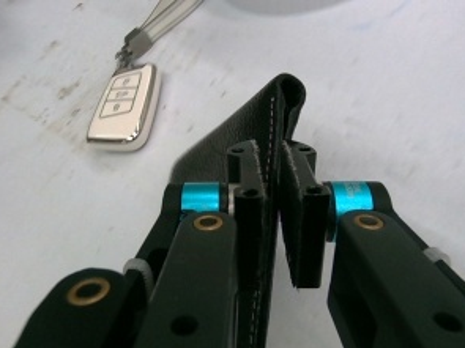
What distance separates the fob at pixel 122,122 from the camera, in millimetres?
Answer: 223 mm
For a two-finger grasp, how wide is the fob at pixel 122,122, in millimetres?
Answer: 40 mm
